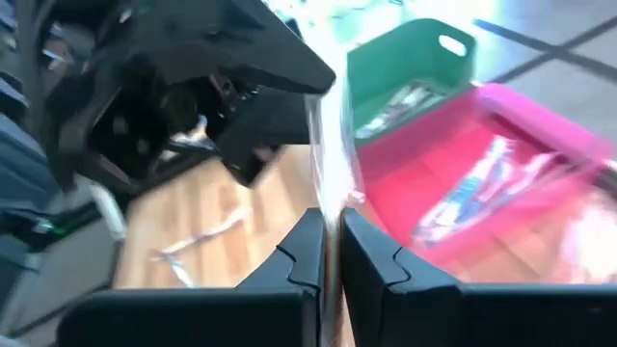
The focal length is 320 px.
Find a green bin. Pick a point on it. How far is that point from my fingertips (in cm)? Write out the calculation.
Where the fingertips would meet: pixel (337, 224), depth: about 10.9 cm
Green bin: pixel (401, 58), depth: about 58.9 cm
Forward = object depth - fingertip depth = 58.9 - 10.9 = 48.0 cm
Right of the fingertips: about 16.7 cm
Down from the fingertips: about -23.0 cm
Straight-line distance = sqrt(forward^2 + right^2 + down^2) = sqrt(48.0^2 + 16.7^2 + (-23.0)^2) = 55.8 cm
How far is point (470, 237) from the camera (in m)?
0.371
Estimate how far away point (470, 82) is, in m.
0.456
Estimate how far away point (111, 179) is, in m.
0.154
